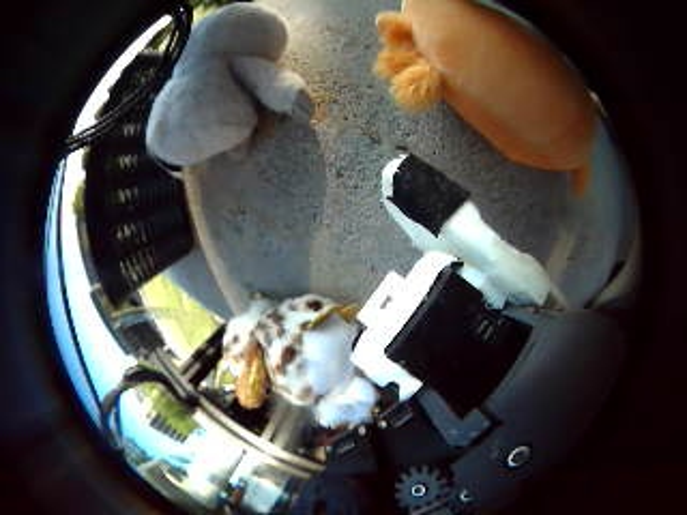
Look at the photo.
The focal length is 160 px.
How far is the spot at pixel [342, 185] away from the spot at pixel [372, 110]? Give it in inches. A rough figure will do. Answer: Roughly 2 in
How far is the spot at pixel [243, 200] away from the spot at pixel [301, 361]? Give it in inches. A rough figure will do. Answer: Roughly 5 in
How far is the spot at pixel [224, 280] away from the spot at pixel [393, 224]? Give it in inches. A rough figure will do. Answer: Roughly 9 in
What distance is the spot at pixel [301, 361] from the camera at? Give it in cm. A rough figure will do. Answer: Roughly 9 cm
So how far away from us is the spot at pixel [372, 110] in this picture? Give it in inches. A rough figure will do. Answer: Roughly 3 in
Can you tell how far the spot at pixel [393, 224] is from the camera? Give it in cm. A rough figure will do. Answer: Roughly 10 cm
